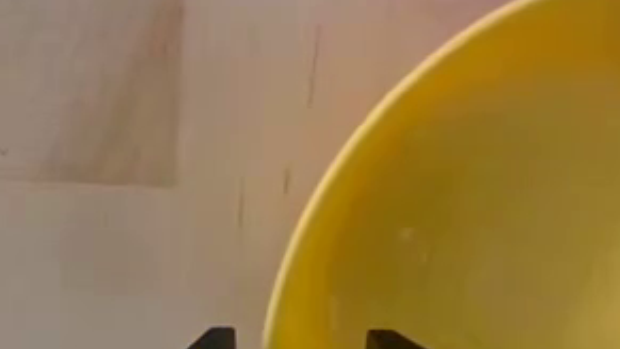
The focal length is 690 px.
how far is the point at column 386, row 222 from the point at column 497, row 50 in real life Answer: 3.9 centimeters
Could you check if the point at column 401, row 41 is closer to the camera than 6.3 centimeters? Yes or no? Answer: no
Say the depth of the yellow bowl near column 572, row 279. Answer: 15.5 centimeters
